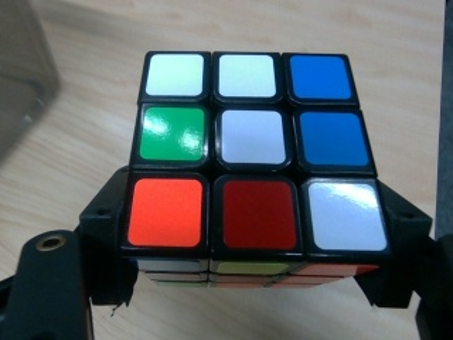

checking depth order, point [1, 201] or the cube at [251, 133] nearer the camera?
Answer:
The nearer one is the cube at [251, 133].
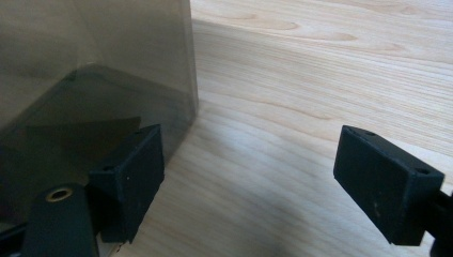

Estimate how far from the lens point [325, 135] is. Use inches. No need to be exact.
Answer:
It's about 6 inches away.
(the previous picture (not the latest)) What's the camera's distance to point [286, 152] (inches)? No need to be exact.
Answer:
It's roughly 3 inches from the lens.
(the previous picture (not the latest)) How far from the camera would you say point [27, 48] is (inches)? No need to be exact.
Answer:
10 inches or so.
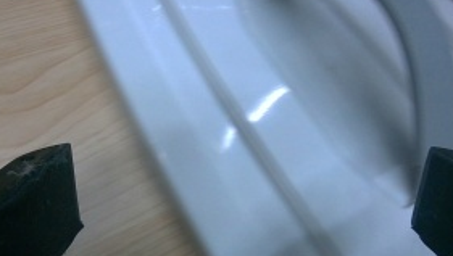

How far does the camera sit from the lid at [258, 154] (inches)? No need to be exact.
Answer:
6 inches or so.
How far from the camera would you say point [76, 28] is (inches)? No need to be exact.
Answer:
Close to 6 inches.
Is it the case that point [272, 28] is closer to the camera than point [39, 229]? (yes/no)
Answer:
No
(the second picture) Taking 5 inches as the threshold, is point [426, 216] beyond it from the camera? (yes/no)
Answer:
No
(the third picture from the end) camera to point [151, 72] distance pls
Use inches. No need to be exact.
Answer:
About 3 inches from the camera.
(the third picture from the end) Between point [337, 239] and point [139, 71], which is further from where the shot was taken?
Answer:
Point [139, 71], I'd say.
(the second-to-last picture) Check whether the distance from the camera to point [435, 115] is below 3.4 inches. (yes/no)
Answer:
No
